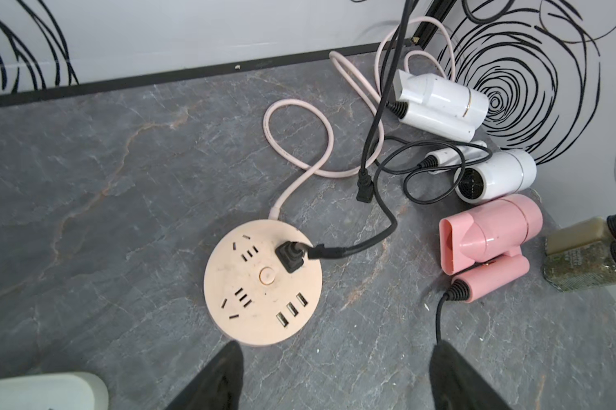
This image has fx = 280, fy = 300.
[request] In a horizontally flipped copy of this image, which side of the round beige socket hub @ (264, 285) would the pink blow dryer @ (489, 239) be on, left or right?
[reply] left
[request] From the camera, which is not to the right of the other, the round beige socket hub @ (264, 285) or the pink blow dryer @ (489, 239)?
[reply] the round beige socket hub
[request] Moving straight at a fixed speed, which of the white blow dryer @ (438, 106) or the round beige socket hub @ (264, 285) would take the camera fewer seconds to touch?
[reply] the round beige socket hub
